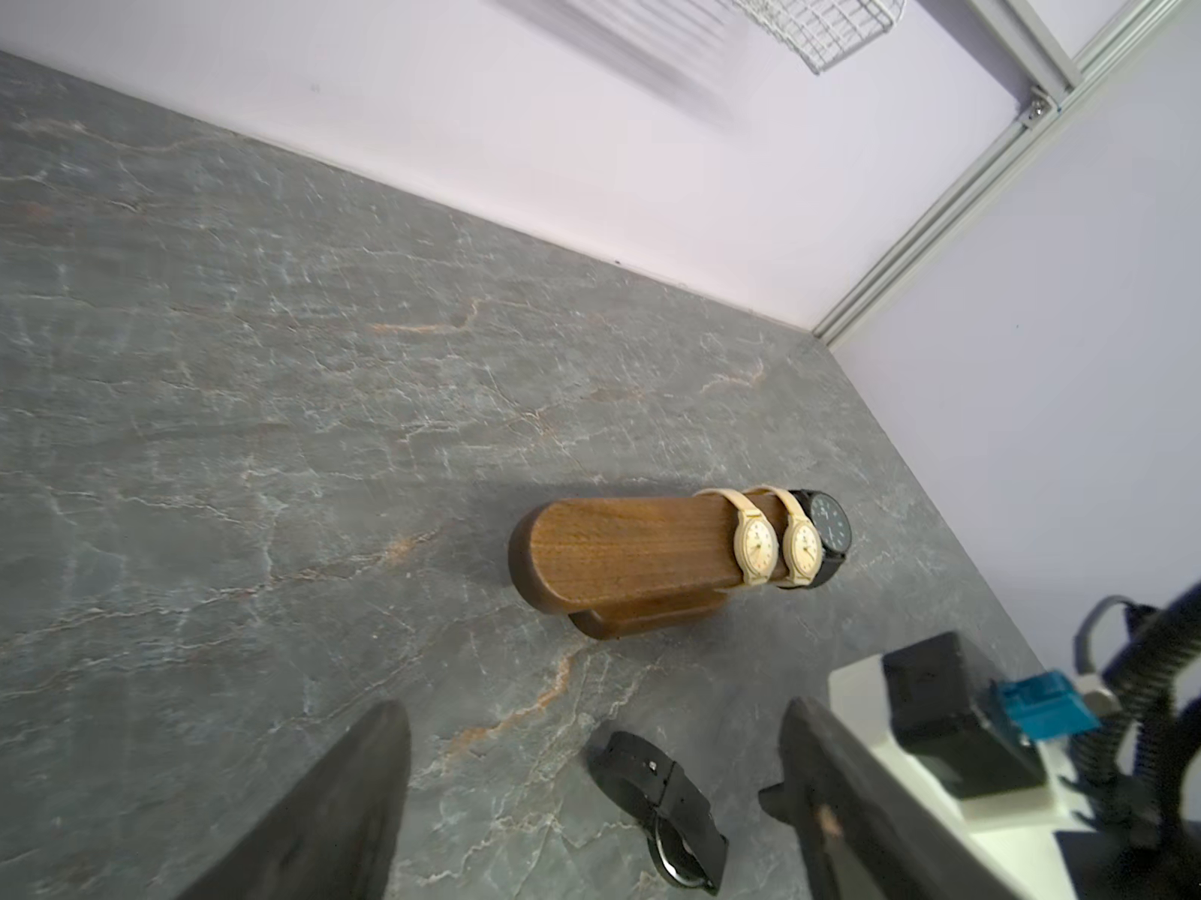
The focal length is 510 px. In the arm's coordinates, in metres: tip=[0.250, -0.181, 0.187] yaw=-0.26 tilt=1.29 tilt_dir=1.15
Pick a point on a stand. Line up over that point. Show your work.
Stand: at (623, 544)
Spot straight below the gripper: (378, 861)
Gap right in the image ≈ 0.069 m
Gap up in the image ≈ 0.110 m
Image right, in the arm's axes = (cos(yaw), sin(yaw)) = (cos(-0.26), sin(-0.26)) = (0.966, -0.257)
Image up, in the arm's axes = (-sin(yaw), cos(yaw)) = (0.257, 0.966)
Move = gap right · image right + gap up · image up = 0.069 · (0.966, -0.257) + 0.110 · (0.257, 0.966) = (0.095, 0.089) m
New position = tip + move = (0.250, -0.181) + (0.095, 0.089) = (0.345, -0.092) m
Distance to move = √(0.095² + 0.089²) = 0.130 m
Lined up before the move (within 0.02 m)? 0.130 ≥ 0.02, so no
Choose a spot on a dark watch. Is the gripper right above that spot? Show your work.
Dark watch: at (831, 529)
Spot straight below the gripper: (378, 861)
Gap right in the image ≈ 0.229 m
Gap up in the image ≈ 0.167 m
Image right, in the arm's axes = (cos(yaw), sin(yaw)) = (cos(-0.26), sin(-0.26)) = (0.966, -0.257)
Image up, in the arm's axes = (-sin(yaw), cos(yaw)) = (0.257, 0.966)
Move = gap right · image right + gap up · image up = 0.229 · (0.966, -0.257) + 0.167 · (0.257, 0.966) = (0.264, 0.102) m
New position = tip + move = (0.250, -0.181) + (0.264, 0.102) = (0.514, -0.079) m
Distance to move = √(0.264² + 0.102²) = 0.283 m
Lined up (within 0.02 m)? 0.283 ≥ 0.02, so no
